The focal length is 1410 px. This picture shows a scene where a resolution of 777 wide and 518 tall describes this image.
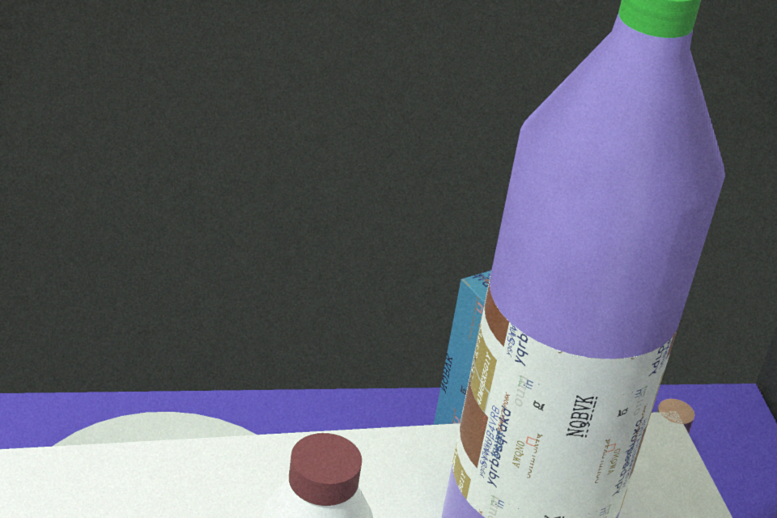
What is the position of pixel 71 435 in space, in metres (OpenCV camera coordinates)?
(-0.227, 0.126, 1.011)

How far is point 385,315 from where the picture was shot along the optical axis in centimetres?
219.3

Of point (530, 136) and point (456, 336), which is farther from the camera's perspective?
point (456, 336)

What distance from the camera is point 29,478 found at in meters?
0.722

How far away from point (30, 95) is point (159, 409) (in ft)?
5.392

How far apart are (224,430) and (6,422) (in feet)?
0.526

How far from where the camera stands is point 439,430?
0.787 metres

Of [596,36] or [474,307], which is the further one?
[596,36]

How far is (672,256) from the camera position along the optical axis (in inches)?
22.95

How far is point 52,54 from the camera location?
8.898 feet

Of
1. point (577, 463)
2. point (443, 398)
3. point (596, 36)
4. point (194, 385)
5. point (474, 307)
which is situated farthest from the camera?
point (596, 36)

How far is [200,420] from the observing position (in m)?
1.040

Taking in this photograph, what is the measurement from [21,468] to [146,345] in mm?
1353

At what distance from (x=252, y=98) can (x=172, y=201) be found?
0.379 metres

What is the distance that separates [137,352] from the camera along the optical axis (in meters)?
2.054

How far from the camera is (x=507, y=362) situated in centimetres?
63.1

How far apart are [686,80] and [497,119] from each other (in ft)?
7.110

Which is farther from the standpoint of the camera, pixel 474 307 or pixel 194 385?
pixel 194 385

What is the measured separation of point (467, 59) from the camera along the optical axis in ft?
9.508

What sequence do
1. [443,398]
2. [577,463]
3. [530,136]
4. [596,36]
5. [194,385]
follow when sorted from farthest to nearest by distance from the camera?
1. [596,36]
2. [194,385]
3. [443,398]
4. [577,463]
5. [530,136]

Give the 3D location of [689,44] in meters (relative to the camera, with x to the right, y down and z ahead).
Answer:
(0.119, -0.085, 0.559)

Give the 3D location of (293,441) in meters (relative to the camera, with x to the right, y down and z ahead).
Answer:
(-0.052, 0.099, 0.766)

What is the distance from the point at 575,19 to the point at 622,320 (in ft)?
8.492
